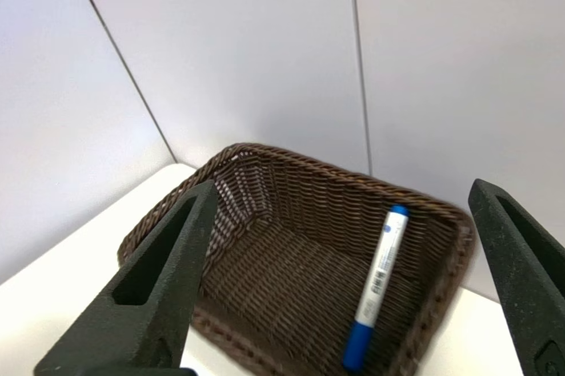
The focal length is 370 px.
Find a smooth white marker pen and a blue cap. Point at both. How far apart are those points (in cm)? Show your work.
Smooth white marker pen: pixel (396, 218), depth ≈ 32.3 cm
Blue cap: pixel (361, 332), depth ≈ 31.4 cm
Gap in the image plane ≈ 10.2 cm
Depth gap = 32.3 - 31.4 = 0.9 cm
Straight-line distance = √(gap in the image plane² + depth gap²) = √(10.2² + 0.9²) = 10.2 cm
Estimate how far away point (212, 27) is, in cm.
36.0
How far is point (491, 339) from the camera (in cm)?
33.4
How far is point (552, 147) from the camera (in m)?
0.228
